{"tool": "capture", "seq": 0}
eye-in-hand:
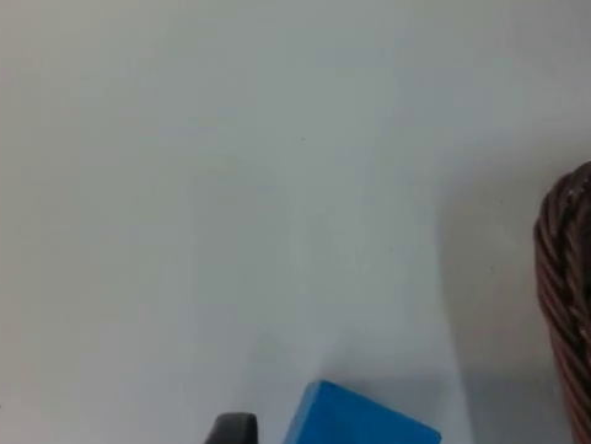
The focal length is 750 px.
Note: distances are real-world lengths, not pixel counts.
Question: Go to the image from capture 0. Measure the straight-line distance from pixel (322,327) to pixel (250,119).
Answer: 103 millimeters

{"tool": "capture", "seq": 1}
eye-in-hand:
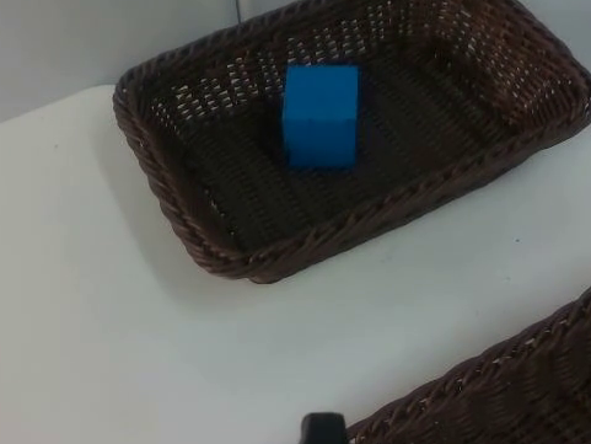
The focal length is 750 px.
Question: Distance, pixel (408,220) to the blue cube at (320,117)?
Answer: 96 millimeters

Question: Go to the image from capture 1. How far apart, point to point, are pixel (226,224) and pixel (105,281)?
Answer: 92 millimeters

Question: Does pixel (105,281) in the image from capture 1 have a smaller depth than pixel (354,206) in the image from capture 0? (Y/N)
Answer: N

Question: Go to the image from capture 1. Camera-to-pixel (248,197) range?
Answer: 529 millimeters

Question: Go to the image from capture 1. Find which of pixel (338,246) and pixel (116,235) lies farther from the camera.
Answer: pixel (116,235)

